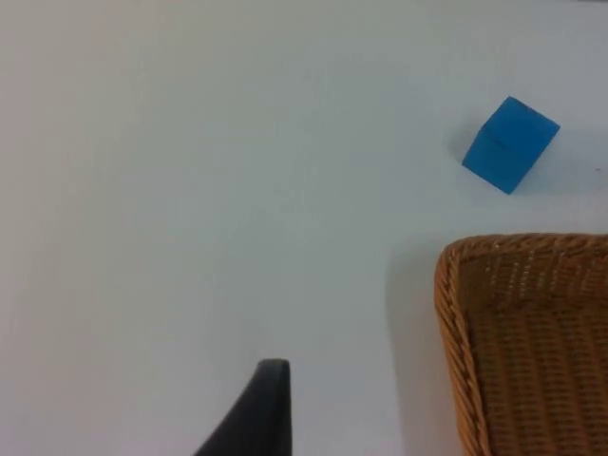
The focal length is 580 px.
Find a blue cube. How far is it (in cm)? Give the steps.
Pixel: (511, 145)
Endpoints: (484, 178), (533, 110)
Apparent size = √((533 - 484)² + (178 - 110)²) = 84 px
Actual size ≈ 6.7 cm
Distance = focal length · actual size / apparent size = 580 · 6.7 / 84 = 46.3 cm
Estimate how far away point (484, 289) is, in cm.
42.0
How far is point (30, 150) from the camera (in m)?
0.476
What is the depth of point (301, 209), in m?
0.471
